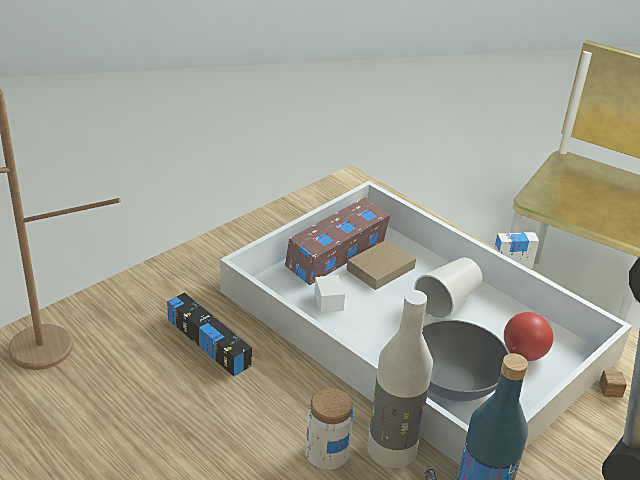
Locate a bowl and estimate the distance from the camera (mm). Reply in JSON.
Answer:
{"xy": [463, 359], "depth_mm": 1534}

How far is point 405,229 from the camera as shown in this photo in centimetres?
182.2

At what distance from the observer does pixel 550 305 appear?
1.631 metres

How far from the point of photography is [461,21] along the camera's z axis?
180.67 inches

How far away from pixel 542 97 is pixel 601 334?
2.965m

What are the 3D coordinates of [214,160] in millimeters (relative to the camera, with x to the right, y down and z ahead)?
(-433, -327, 3715)

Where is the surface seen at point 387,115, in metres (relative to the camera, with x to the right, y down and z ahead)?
(0.307, -0.567, 4.116)

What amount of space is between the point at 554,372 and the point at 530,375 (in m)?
0.044

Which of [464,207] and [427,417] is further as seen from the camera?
[464,207]

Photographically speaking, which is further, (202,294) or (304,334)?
(202,294)

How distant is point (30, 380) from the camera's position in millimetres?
1454

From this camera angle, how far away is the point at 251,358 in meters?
1.497

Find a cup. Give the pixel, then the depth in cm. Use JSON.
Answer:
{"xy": [455, 280], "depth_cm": 159.5}

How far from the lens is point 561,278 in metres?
3.209

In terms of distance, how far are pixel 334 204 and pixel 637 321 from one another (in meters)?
1.666

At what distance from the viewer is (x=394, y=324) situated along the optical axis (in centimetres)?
161.1

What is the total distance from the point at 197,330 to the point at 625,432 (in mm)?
712

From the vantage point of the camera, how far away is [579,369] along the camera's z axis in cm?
144.0

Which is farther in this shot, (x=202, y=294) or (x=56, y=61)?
(x=56, y=61)
